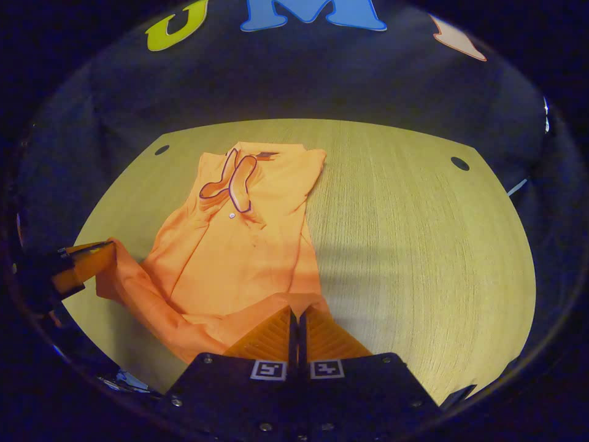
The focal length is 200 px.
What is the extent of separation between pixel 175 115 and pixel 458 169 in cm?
84.9

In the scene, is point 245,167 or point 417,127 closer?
point 245,167

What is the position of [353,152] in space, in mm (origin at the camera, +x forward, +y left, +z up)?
(364, -119, 158)

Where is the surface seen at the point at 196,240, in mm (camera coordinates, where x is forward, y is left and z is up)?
(243, 133, -30)

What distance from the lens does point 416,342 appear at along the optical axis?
142mm

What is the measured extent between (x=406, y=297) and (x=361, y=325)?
2.46 inches

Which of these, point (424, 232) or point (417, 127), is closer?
point (424, 232)

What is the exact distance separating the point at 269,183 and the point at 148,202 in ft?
0.87

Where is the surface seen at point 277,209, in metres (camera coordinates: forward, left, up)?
(0.262, 0.023, 0.017)

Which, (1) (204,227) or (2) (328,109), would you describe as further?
(2) (328,109)

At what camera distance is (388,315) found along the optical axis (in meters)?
0.17

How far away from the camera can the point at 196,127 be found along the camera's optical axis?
560mm

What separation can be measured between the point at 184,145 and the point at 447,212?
0.65 m

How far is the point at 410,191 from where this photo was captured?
28.0 cm

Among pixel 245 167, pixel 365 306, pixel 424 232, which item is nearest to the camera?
pixel 365 306

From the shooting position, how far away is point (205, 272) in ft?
0.71

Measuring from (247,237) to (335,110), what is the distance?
0.46 m

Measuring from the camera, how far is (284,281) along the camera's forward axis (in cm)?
20.1

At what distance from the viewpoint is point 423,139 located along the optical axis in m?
0.40

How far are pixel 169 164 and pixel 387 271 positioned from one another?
52.8cm

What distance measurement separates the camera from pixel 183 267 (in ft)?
0.72

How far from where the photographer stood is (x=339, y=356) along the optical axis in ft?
0.24

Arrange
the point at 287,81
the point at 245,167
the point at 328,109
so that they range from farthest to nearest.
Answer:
the point at 328,109, the point at 287,81, the point at 245,167
